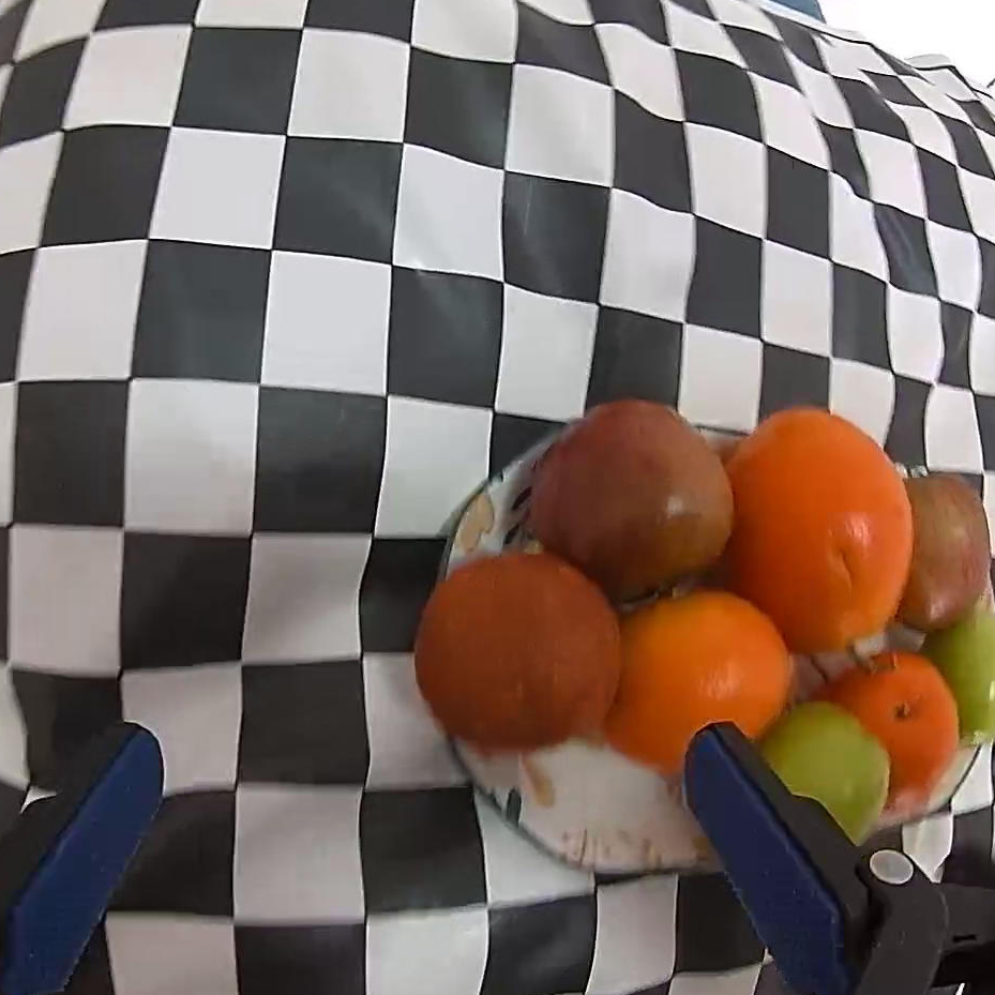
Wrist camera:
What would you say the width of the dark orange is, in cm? 5.5
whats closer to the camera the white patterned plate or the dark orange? dark orange
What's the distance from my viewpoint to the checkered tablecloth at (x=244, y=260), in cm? 18.3
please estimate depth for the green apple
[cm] 15.7
